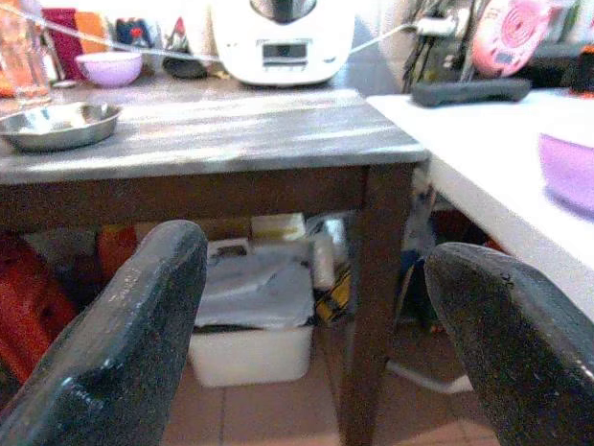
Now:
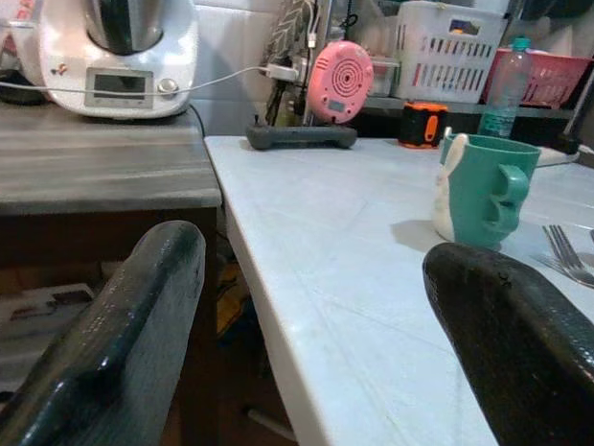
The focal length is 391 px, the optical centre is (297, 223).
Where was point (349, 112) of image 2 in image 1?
[517, 63]
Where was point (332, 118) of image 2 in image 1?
[498, 71]
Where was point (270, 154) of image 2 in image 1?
[442, 111]
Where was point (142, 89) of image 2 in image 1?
[304, 56]
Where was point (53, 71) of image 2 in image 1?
[227, 44]
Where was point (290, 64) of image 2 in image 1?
[443, 17]
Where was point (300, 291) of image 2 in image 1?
[573, 231]
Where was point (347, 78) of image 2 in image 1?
[518, 26]
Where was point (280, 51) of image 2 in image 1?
[431, 4]
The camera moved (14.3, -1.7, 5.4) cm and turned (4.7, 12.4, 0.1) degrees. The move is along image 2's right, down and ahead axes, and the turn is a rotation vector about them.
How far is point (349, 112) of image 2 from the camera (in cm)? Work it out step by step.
Same point in image 1: (517, 63)
Lens distortion: small
Corrected for the turn = (517, 63) rotated by (-4.7, -12.4, -0.1) degrees = (412, 111)
Shift in x = 412 - 349 = 63 px
Pixels from centre = 412 - 297 = 115 px
Depth = (focal length · move right - pixels from centre · move ahead) / shift = (391 · 14.3 - 115 · 5.4) / 63 = (5591.3 - 621) / 63 = 4970.3 / 63 = 78.9 cm
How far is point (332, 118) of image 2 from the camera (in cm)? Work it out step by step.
Same point in image 1: (498, 71)
Lens distortion: small
Corrected for the turn = (498, 71) rotated by (-4.7, -12.4, -0.1) degrees = (396, 117)
Shift in x = 396 - 332 = 64 px
Pixels from centre = 396 - 297 = 99 px
Depth = (focal length · move right - pixels from centre · move ahead) / shift = (391 · 14.3 - 99 · 5.4) / 64 = (5591.3 - 534.6) / 64 = 5056.7 / 64 = 79.0 cm
